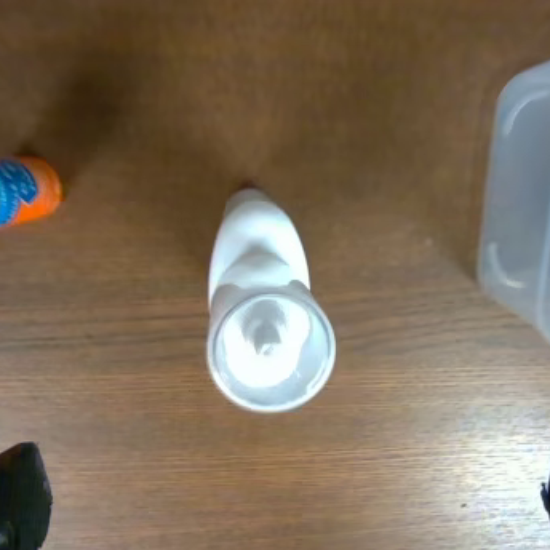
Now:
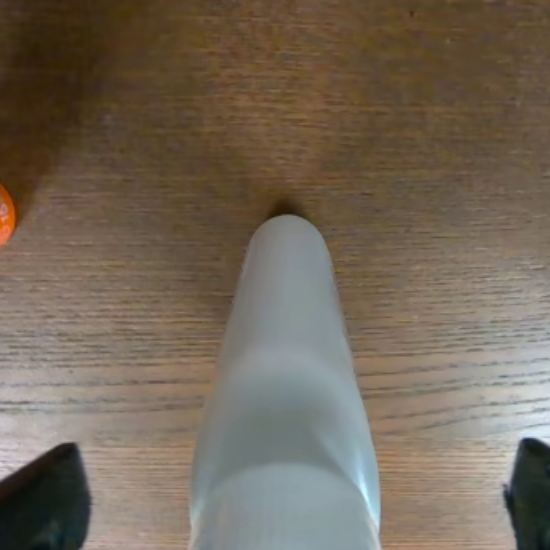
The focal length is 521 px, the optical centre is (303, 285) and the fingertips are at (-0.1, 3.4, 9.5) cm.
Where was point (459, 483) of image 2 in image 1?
[376, 396]
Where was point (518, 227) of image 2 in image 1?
[398, 202]
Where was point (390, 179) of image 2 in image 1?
[315, 170]
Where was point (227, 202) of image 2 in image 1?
[208, 183]
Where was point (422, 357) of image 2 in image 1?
[342, 294]
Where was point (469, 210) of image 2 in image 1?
[366, 190]
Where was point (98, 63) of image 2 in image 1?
[126, 93]
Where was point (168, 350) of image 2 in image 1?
[164, 293]
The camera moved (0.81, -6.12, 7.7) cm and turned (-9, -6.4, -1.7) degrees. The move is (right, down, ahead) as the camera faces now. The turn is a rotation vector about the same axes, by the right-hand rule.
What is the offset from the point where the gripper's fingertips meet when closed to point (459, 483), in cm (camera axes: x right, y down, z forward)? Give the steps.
In image 1: (376, 396)
Lens distortion: small
Without the rotation = (376, 396) rotated by (9, 6.4, 1.7) degrees = (432, 317)
Parallax in y = 317 - 483 = -166 px
Pixels from centre = 317 - 285 = 32 px
Depth = (focal length * move down - pixels from centre * move ahead) / parallax = (521 * (-6.12) - 32 * 7.7) / (-166) = (-3188.52 - 246.4) / (-166) = -3434.92 / (-166) = 20.7 cm
Right of the camera = (x - centre x) * depth / focal length = (459 - 303) * 20.7 / 521 = 6.2 cm
Down from the camera = (y - centre y) * depth / focal length = (483 - 285) * 20.7 / 521 = 7.9 cm
Offset = (right, down, depth) - fingertips = (6.2, 7.9, 20.7) - (-0.1, 3.4, 9.5) = (6.3, 4.5, 11.2) cm
Between the fingers? no
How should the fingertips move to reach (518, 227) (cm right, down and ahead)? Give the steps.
In image 1: (398, 202)
Lens distortion: small
Without the rotation = (398, 202) rotated by (9, 6.4, 1.7) degrees = (469, 115)
Parallax in y = 115 - 227 = -112 px
Pixels from centre = 115 - 285 = -170 px
Depth = (focal length * move down - pixels from centre * move ahead) / parallax = (521 * (-6.12) - (-170) * 7.7) / (-112) = (-3188.52 - (-1309)) / (-112) = -1879.52 / (-112) = 16.8 cm
Right of the camera = (x - centre x) * depth / focal length = (518 - 303) * 16.8 / 521 = 6.9 cm
Down from the camera = (y - centre y) * depth / focal length = (227 - 285) * 16.8 / 521 = -1.9 cm
Offset = (right, down, depth) - fingertips = (6.9, -1.9, 16.8) - (-0.1, 3.4, 9.5) = (7.0, -5.3, 7.3) cm
Between the fingers? no
